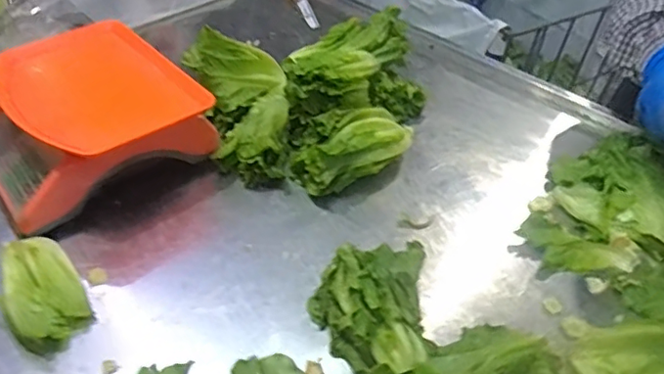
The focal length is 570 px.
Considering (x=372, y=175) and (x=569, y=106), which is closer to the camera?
(x=372, y=175)

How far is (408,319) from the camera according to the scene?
62.2cm

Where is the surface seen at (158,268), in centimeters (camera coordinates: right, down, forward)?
(-21.6, 10.1, 67.9)

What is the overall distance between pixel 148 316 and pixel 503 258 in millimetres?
436

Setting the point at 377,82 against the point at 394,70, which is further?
the point at 394,70

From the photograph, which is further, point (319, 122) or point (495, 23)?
point (495, 23)

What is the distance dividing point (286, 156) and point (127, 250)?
26.4 centimetres

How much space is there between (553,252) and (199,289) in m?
0.438

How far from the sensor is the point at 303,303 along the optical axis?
25.85 inches

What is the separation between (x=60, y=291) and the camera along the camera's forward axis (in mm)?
604

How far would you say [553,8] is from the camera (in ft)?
6.497

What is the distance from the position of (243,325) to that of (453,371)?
0.734 feet

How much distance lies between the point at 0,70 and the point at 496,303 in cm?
73.8

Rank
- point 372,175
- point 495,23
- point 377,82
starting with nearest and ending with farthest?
point 372,175, point 377,82, point 495,23

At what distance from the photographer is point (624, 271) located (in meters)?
0.739

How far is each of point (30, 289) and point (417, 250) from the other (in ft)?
1.505

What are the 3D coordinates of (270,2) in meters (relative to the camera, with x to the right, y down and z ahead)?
(-0.146, -0.424, 1.287)

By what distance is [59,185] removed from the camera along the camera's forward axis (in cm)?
64.9

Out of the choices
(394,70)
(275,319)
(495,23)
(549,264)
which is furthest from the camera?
(495,23)

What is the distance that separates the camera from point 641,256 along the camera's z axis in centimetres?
75.0

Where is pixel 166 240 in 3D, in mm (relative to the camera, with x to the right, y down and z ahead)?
(-217, 69, 713)

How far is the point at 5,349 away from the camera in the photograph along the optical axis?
0.561 metres

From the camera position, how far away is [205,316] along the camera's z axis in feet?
2.063
